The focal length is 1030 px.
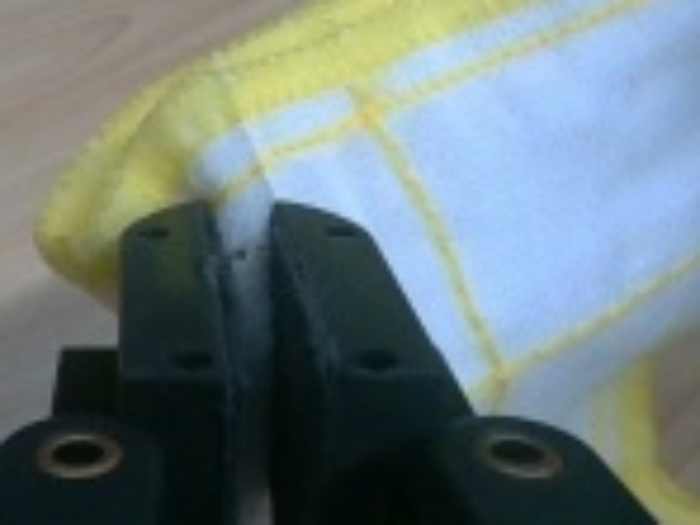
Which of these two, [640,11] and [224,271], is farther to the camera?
[640,11]

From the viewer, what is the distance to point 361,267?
9.1 centimetres

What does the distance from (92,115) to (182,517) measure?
0.656ft

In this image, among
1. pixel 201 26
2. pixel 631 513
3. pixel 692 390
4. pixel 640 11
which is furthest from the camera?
pixel 201 26

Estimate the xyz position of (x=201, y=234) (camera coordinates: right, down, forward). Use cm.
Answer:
(-1.4, -0.3, 9.4)

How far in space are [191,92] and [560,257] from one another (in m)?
0.044

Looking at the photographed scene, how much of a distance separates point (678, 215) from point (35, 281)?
0.470 feet

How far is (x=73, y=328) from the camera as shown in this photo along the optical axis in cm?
21.8

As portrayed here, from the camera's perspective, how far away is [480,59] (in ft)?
0.381

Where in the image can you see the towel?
(465,167)

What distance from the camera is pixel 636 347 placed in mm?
129

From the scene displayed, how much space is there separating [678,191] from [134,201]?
0.065 meters

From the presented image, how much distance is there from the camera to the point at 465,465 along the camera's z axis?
7.2cm

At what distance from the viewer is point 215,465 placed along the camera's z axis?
0.077 metres

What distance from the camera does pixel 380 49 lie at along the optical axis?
0.111 m

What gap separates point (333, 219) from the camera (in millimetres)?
98

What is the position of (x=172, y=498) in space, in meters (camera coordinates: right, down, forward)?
(-0.013, 0.018, 0.076)

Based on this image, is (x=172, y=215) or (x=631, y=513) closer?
(x=631, y=513)
